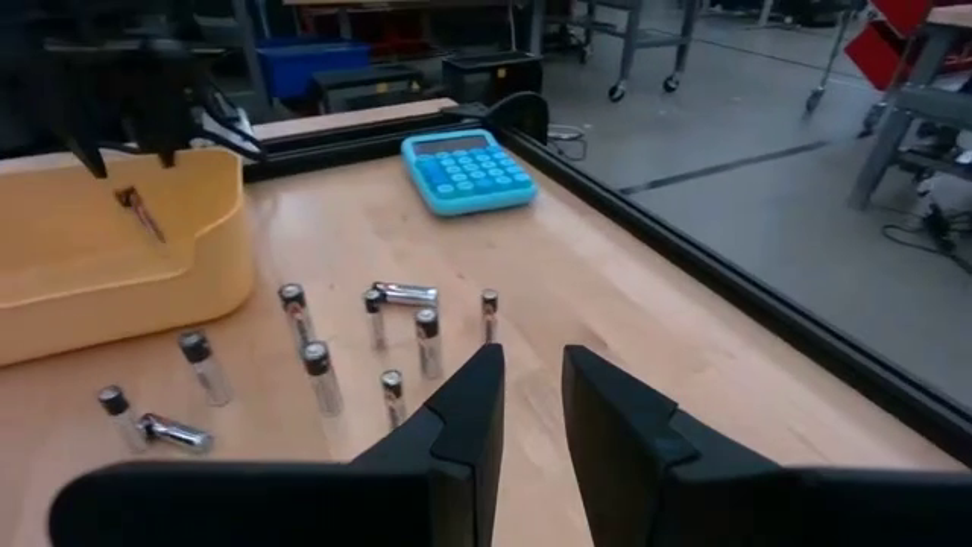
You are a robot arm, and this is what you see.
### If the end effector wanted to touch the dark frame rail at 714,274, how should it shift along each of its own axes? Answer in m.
You'd move 0.159 m right, 0.074 m down and 0.252 m forward.

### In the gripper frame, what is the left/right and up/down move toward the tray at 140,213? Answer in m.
To line the gripper up with the tray at 140,213 in its own frame, it should move 0.295 m left and 0.036 m down.

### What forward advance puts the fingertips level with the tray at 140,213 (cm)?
That'd be 29.2 cm.

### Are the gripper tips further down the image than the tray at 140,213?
Yes.

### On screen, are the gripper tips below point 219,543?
No.

